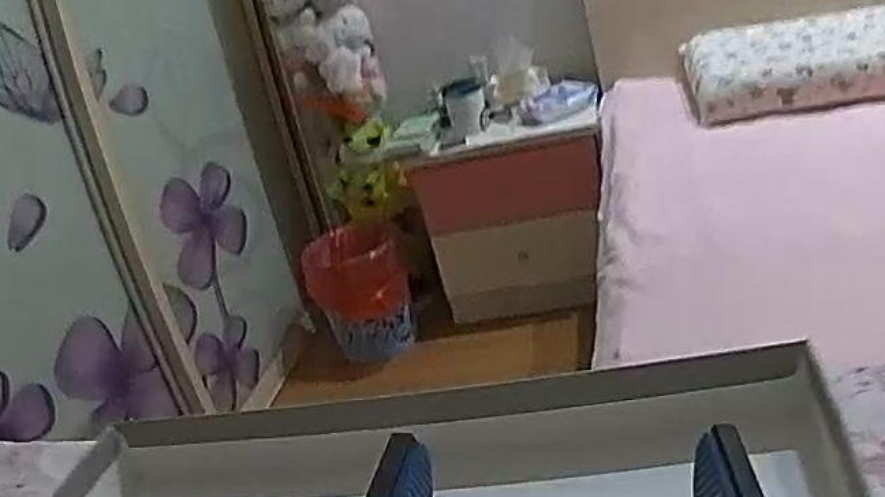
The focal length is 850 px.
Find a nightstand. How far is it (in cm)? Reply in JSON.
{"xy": [508, 201], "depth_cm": 199.6}
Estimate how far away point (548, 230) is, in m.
2.013
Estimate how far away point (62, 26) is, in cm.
135.5
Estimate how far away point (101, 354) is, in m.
1.421
